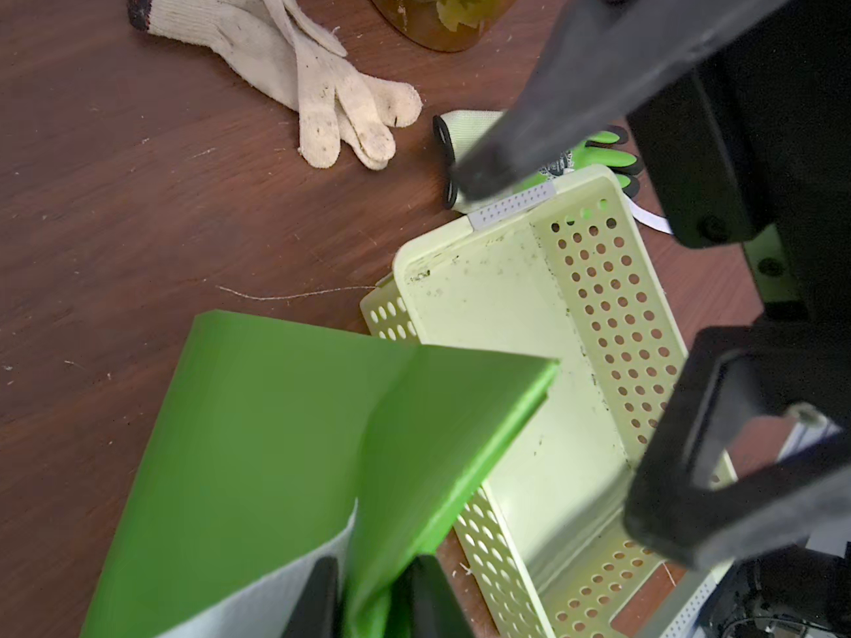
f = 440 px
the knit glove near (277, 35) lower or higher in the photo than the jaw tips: higher
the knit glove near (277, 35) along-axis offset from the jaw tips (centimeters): 30.6
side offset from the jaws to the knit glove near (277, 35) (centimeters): 6.5 to the left
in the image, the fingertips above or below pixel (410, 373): below
